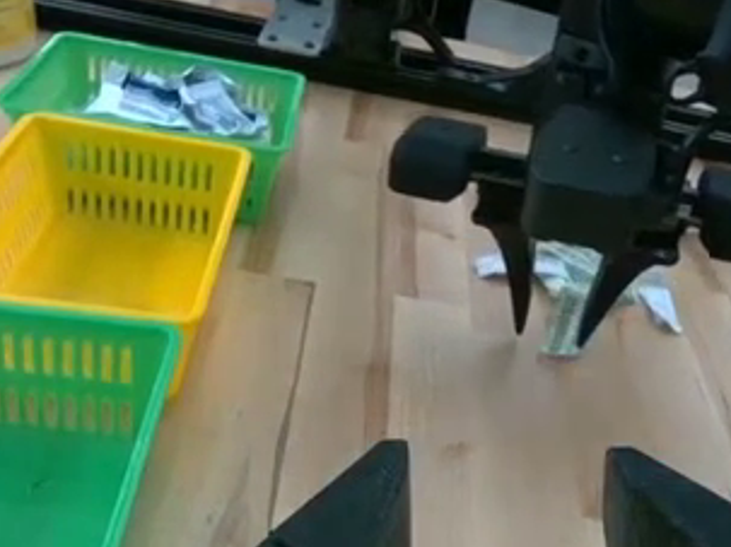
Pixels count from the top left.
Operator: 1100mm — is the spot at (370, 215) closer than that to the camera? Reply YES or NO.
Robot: YES
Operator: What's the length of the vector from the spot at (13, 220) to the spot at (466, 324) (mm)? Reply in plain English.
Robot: Looks like 233mm.
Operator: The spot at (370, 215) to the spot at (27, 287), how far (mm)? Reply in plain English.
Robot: About 207mm.
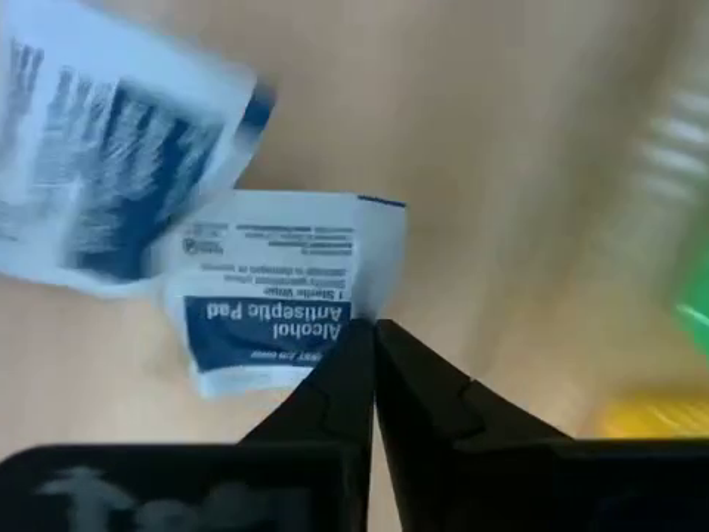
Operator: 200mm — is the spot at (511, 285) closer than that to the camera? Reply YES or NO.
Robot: YES
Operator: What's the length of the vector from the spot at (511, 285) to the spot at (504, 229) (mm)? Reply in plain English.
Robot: Looks like 16mm.
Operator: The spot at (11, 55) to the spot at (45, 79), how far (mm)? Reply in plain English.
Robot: About 7mm.
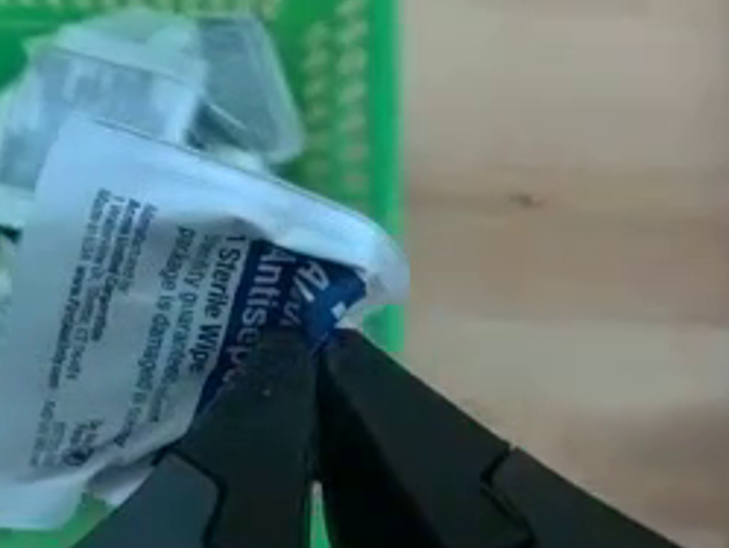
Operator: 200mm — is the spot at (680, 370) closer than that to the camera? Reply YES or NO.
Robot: NO
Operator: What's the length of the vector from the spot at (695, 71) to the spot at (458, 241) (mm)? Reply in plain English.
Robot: Looks like 90mm.
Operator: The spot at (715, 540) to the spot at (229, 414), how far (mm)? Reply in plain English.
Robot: About 239mm.
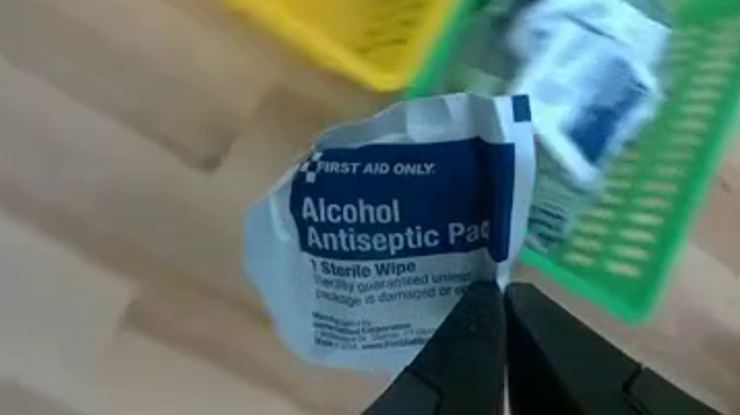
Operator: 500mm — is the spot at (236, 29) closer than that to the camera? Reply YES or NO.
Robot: YES
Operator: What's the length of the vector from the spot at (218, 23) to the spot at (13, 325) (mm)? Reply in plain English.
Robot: Looks like 119mm.
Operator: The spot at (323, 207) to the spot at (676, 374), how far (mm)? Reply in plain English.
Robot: About 253mm.
